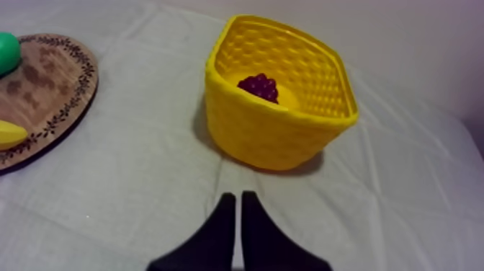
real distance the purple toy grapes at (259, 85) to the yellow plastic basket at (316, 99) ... 10.1 centimetres
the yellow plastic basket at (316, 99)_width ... 15.7 centimetres
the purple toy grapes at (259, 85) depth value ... 37.4 centimetres
